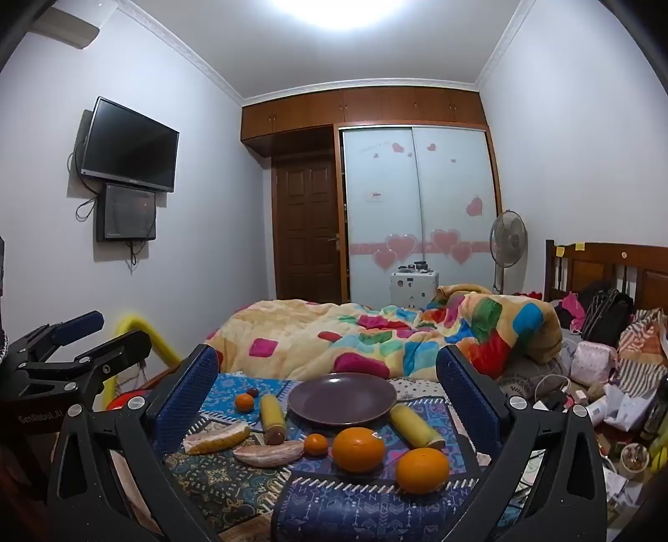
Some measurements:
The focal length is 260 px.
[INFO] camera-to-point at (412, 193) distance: 2.15 m
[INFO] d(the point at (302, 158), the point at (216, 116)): 1.26 m
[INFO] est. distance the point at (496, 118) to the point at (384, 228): 1.58 m
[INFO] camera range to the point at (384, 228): 2.25 m
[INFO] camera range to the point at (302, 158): 2.92 m
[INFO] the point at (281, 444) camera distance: 0.30 m
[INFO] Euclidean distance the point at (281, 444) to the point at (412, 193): 2.26 m
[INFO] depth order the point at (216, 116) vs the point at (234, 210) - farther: the point at (234, 210)
